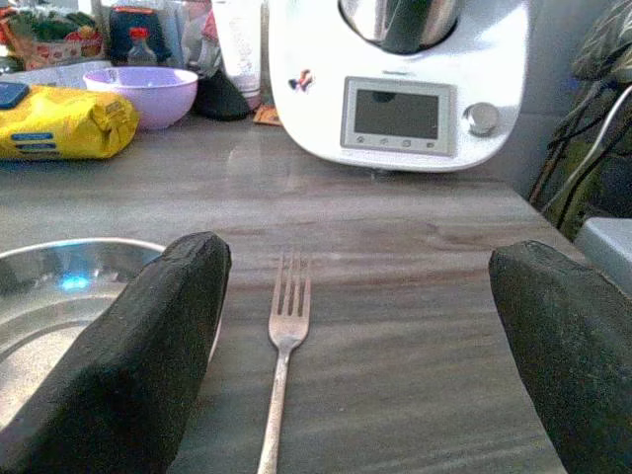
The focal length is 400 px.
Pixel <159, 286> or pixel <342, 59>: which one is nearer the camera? pixel <159, 286>
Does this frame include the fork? yes
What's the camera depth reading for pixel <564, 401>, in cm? ~7.1 centimetres
